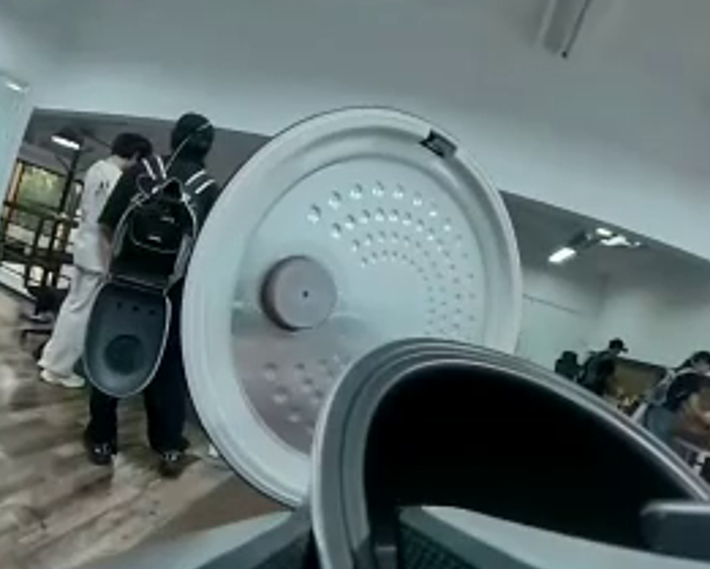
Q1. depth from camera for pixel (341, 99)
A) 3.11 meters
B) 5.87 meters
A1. A

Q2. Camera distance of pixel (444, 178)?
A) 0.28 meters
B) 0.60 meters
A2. A

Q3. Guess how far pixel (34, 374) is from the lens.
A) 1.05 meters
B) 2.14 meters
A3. B

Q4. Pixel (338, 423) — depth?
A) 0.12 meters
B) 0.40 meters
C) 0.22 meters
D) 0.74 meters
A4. A

